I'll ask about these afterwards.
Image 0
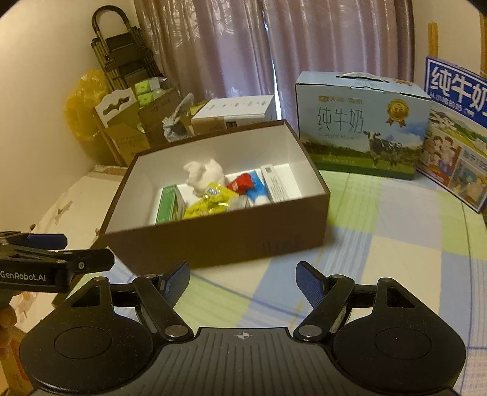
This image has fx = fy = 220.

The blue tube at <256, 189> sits 46 cm from the camera.
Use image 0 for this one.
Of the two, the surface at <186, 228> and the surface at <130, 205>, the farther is the surface at <130, 205>.
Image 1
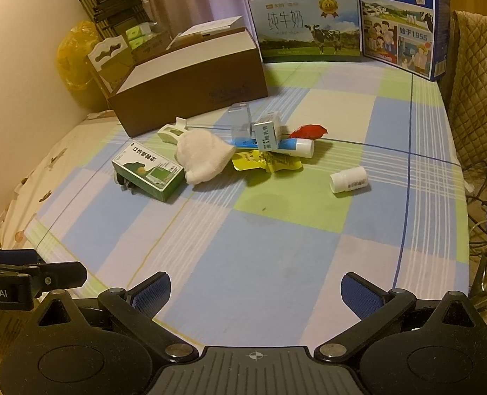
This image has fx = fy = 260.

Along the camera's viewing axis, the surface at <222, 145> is 37 cm out.
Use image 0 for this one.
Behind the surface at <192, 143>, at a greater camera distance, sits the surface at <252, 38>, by 64 cm.
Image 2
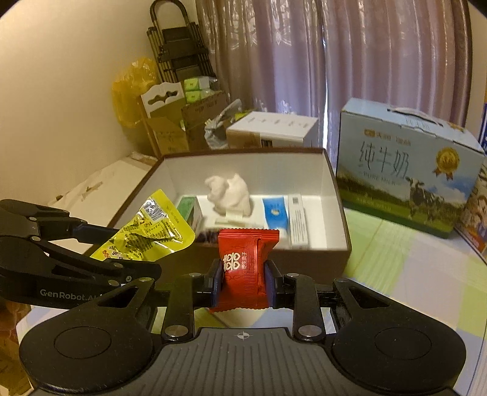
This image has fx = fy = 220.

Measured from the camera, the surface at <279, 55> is 121 cm away.
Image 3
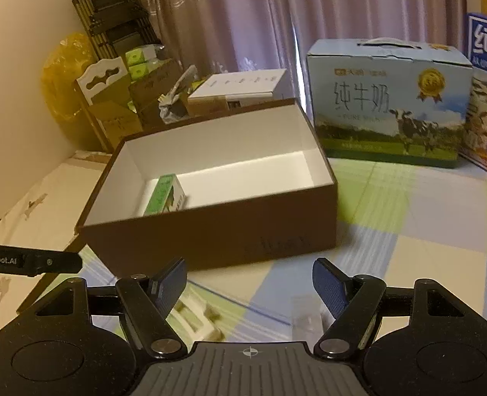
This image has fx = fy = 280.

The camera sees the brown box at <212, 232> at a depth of 34 cm.
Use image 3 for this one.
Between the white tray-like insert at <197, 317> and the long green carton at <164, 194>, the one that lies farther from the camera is the long green carton.
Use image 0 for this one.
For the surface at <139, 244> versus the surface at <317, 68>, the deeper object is the surface at <317, 68>.
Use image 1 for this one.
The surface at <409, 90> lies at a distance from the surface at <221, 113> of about 42 cm.
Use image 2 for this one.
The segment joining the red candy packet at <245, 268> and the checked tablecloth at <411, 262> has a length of 35 cm.
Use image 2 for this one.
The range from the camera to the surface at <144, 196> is 40 cm.
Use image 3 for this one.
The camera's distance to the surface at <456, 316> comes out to 6 cm.
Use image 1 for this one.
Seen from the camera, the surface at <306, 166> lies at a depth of 38 cm.
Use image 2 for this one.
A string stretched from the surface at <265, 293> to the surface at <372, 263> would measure 30 cm.
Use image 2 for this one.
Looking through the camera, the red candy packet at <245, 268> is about 13 cm away.
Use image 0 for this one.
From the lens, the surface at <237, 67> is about 131 cm away.
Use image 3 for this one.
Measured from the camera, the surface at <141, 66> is 129 cm away.
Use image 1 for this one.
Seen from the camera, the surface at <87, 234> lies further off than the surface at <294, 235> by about 10 cm.
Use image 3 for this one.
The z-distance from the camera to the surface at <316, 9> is 114 cm.
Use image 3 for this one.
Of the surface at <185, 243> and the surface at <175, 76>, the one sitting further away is the surface at <175, 76>.
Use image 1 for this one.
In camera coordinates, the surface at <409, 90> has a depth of 46 cm.
